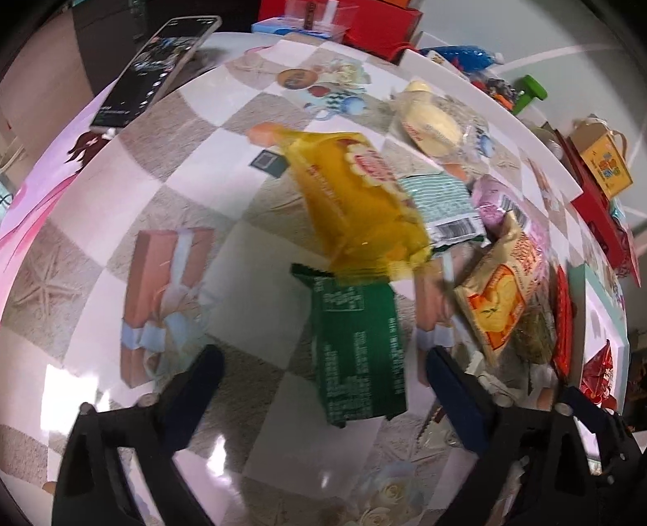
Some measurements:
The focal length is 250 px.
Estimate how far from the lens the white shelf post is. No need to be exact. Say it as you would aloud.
not visible
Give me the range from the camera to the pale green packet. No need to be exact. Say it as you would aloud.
one hundred forty-nine millimetres
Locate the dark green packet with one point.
<359, 344>
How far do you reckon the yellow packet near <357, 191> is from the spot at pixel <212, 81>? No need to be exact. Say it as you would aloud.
one hundred eighty millimetres
